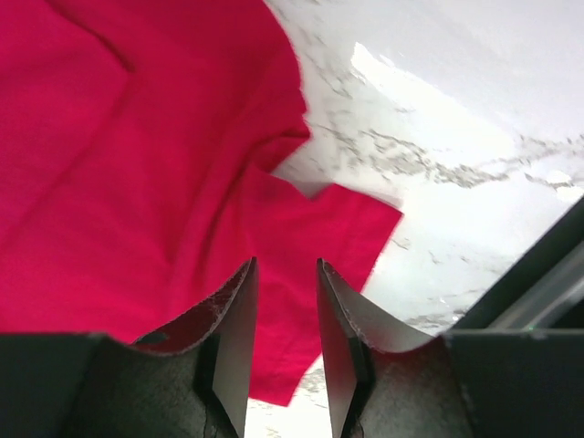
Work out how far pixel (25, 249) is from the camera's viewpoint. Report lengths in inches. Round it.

8

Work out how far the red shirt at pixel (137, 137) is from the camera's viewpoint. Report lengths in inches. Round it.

7

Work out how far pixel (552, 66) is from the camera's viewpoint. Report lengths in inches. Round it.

6

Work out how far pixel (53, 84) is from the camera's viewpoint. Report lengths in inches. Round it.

7

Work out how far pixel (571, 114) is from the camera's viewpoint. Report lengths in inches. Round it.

6

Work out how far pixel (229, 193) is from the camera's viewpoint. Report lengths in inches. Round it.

7

